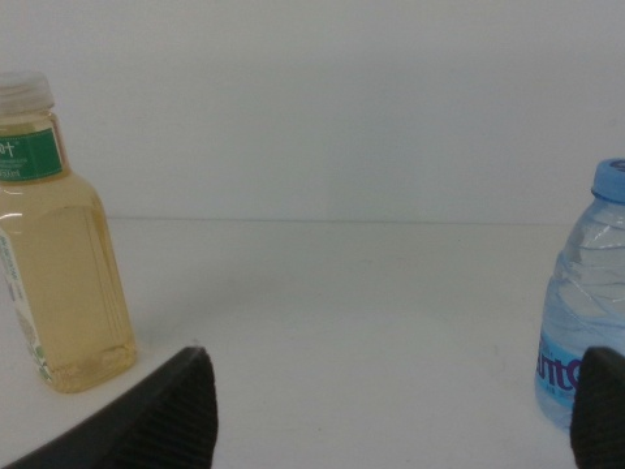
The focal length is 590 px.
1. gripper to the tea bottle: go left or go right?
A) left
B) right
A
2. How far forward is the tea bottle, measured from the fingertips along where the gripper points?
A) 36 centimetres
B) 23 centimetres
B
